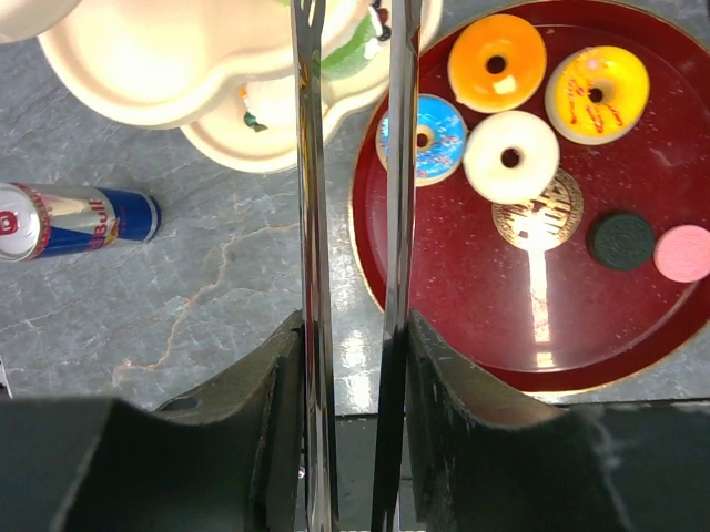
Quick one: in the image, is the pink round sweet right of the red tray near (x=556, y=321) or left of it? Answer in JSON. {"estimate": "right"}
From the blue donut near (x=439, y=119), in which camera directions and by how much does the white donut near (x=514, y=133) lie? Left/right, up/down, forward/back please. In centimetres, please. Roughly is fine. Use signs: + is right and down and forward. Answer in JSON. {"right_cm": 5, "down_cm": 1, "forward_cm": 0}
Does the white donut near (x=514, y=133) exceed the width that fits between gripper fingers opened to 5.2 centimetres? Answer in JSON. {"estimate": true}
